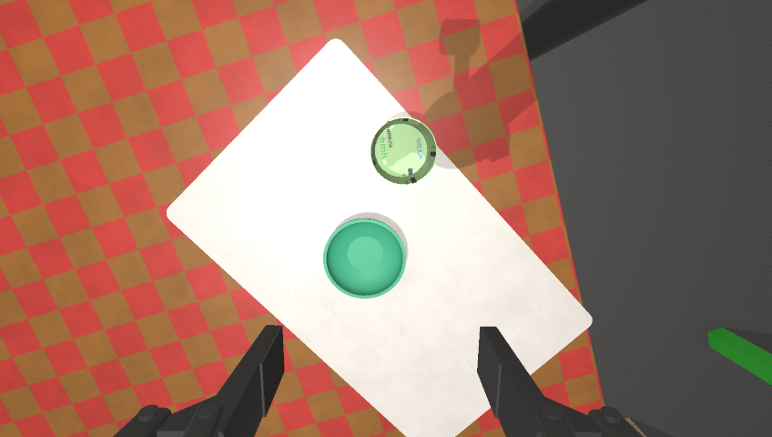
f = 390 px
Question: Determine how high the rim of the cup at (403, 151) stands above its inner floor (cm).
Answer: 4.7

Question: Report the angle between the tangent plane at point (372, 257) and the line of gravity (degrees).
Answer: 90

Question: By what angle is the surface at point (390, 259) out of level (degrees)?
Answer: 26

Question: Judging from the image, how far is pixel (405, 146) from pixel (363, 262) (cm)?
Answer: 16.3

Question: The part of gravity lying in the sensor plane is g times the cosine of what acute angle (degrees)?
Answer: 79

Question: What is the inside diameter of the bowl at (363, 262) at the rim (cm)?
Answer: 9.7

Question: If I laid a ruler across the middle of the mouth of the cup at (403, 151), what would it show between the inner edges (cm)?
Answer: 7.4

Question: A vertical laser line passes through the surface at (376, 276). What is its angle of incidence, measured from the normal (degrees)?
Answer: 26

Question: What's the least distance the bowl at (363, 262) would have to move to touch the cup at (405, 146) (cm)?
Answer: 5.4

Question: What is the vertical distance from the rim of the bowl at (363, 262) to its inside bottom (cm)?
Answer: 2.6

